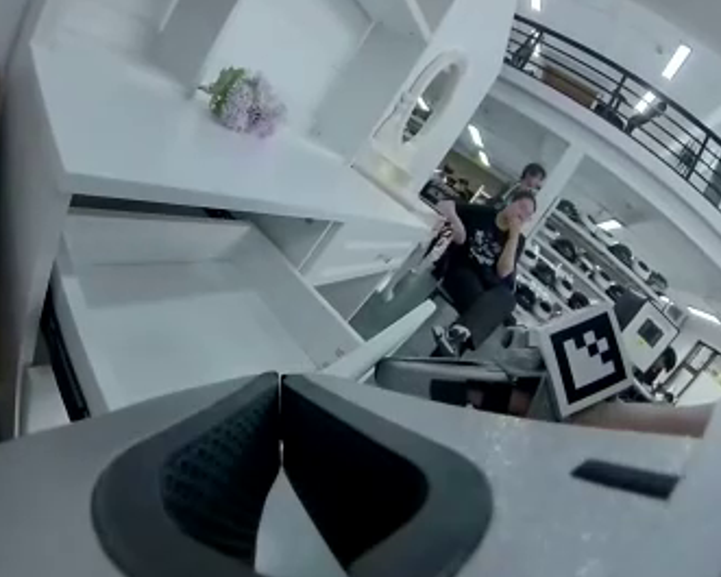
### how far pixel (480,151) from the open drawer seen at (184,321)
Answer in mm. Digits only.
5030

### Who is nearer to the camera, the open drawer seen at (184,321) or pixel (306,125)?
open drawer seen at (184,321)

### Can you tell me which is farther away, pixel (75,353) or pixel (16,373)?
pixel (16,373)

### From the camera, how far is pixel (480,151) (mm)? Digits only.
4547

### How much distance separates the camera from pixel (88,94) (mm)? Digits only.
211

